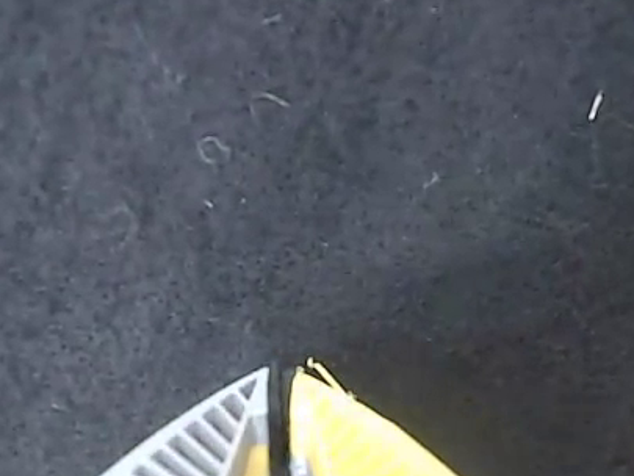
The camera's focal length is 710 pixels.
How far is the surface at x=626, y=204 from me, looking through this camera? Answer in mm.
118 mm
How far does the surface at x=13, y=443 sit from the surface at x=165, y=140? Answer in mm.
63 mm
Give me the depth of the surface at x=320, y=392. Answer in mm.
117 mm
please estimate depth for the surface at x=439, y=72
Answer in mm.
114 mm
